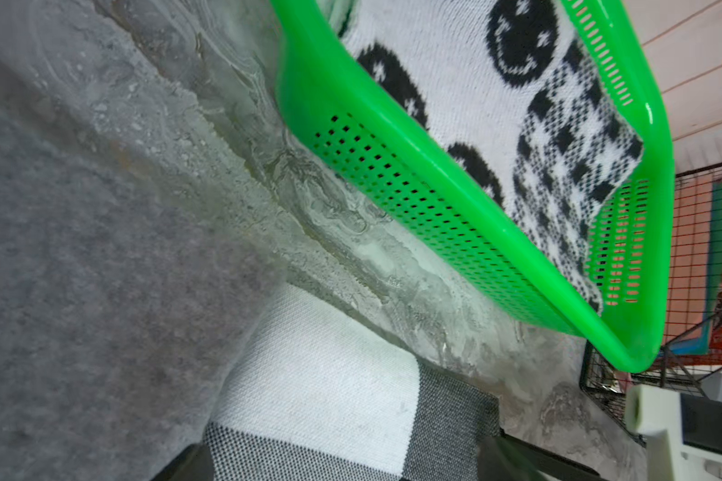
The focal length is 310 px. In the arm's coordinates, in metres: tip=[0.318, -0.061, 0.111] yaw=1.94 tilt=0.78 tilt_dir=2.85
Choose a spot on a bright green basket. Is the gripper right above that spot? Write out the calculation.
Bright green basket: at (354, 104)
Going straight down, the gripper lands at: (270, 397)
Gap right in the image ≈ 0.007 m
Gap up in the image ≈ 0.113 m
Image right, in the arm's axes = (cos(yaw), sin(yaw)) = (cos(1.94), sin(1.94)) = (-0.361, 0.933)
Image up, in the arm's axes = (-sin(yaw), cos(yaw)) = (-0.933, -0.361)
Move = gap right × image right + gap up × image up = 0.007 × (-0.361, 0.933) + 0.113 × (-0.933, -0.361) = (-0.108, -0.034) m
Target = tip + move = (0.318, -0.061) + (-0.108, -0.034) = (0.210, -0.095) m
Length of the move = √((-0.108)² + (-0.034)²) = 0.113 m
Lined up (within 0.02 m)? 0.113 ≥ 0.02, so no
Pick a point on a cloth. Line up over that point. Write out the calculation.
Cloth: at (342, 436)
Going straight down, the gripper lands at: (270, 397)
Gap right in the image ≈ 0.043 m
Gap up in the image ≈ -0.026 m
Image right, in the arm's axes = (cos(yaw), sin(yaw)) = (cos(1.94), sin(1.94)) = (-0.361, 0.933)
Image up, in the arm's axes = (-sin(yaw), cos(yaw)) = (-0.933, -0.361)
Move = gap right × image right + gap up × image up = 0.043 × (-0.361, 0.933) + (-0.026) × (-0.933, -0.361) = (0.009, 0.050) m
Target = tip + move = (0.318, -0.061) + (0.009, 0.050) = (0.327, -0.011) m
Length of the move = √(0.009² + 0.050²) = 0.051 m
Lined up before the move (within 0.02 m)? 0.051 ≥ 0.02, so no
